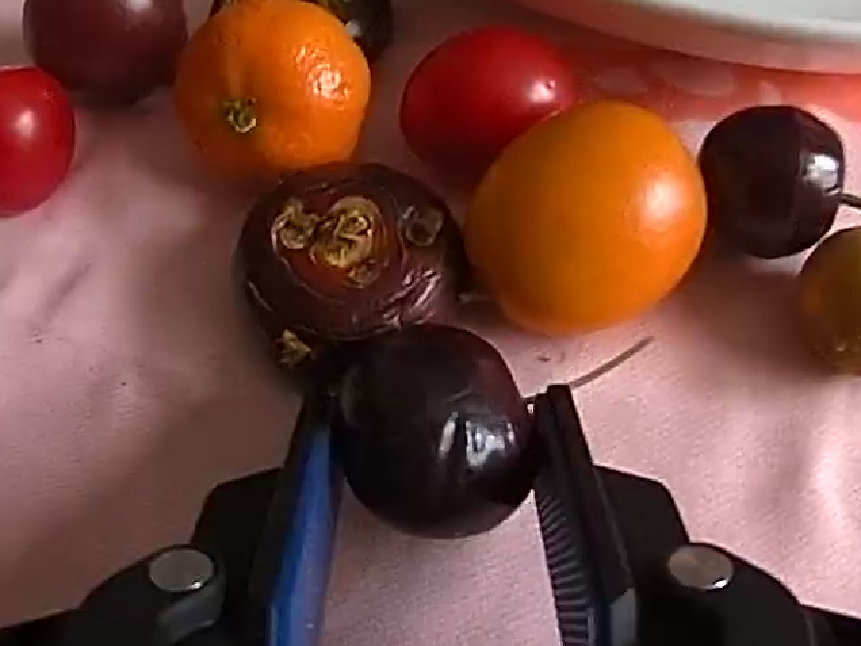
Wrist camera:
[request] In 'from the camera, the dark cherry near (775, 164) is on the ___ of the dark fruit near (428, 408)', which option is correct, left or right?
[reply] Right.
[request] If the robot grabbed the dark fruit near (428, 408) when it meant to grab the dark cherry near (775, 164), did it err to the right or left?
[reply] Left.
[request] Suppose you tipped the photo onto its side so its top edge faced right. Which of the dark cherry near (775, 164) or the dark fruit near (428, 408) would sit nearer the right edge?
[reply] The dark cherry.
